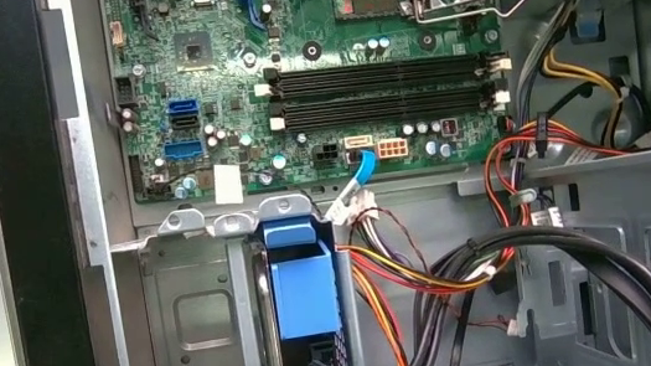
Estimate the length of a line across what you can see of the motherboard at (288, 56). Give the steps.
Actual span ≈ 24.8 cm
Opposite edges: (113, 67), (499, 44)
Apparent span = √((499 − 113)² + (67 − 44)²) = 387 px
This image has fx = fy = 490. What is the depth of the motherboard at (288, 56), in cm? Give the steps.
Distance = focal length × actual span ÷ apparent span = 490 × 24.8 ÷ 387 = 31.4 cm
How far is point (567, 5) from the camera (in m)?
0.316
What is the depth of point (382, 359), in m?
0.330
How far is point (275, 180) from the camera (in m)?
0.308
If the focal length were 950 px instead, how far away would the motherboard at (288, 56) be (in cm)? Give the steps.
Distance = focal length × actual span ÷ apparent span = 950 × 24.8 ÷ 387 = 60.9 cm
